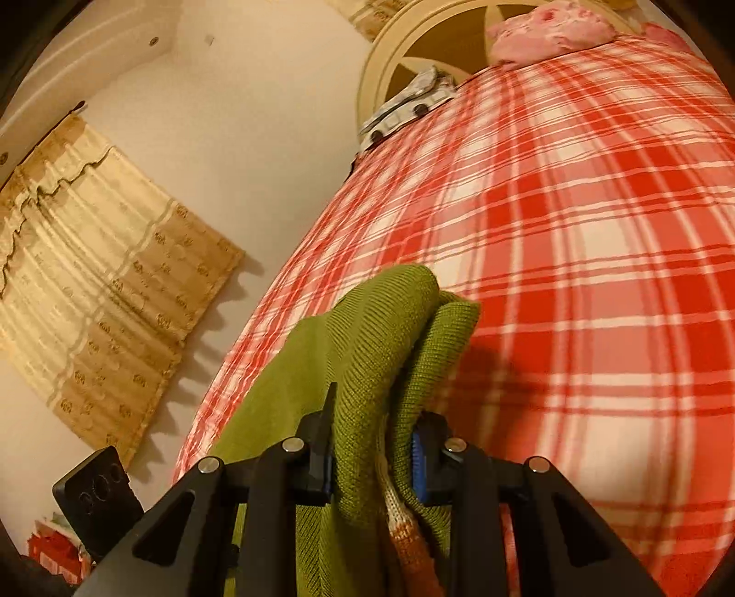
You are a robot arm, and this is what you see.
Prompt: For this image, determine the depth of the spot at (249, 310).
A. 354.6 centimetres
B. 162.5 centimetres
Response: B

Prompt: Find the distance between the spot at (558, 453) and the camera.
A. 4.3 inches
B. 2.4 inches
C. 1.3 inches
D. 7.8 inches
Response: A

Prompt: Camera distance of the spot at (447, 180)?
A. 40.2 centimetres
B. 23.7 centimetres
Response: A

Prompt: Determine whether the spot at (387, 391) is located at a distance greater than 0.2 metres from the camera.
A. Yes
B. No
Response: B

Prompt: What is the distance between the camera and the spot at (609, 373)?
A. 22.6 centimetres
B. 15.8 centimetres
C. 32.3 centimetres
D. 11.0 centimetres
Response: D

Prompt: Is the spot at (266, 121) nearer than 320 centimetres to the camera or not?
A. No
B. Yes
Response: B

